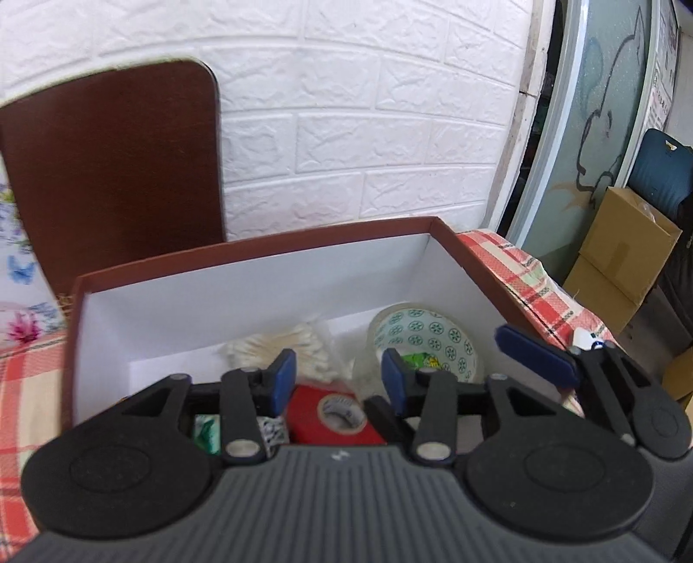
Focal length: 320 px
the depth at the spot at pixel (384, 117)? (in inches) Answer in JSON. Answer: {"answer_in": 13.9}
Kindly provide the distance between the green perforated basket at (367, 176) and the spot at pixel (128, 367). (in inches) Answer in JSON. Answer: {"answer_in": null}
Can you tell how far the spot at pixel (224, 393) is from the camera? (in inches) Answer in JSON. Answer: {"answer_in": 3.2}
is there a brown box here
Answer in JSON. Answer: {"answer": true}
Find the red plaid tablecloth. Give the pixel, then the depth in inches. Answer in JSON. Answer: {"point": [532, 277], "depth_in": 15.9}
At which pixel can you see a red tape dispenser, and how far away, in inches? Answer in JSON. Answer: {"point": [335, 414], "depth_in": 8.2}
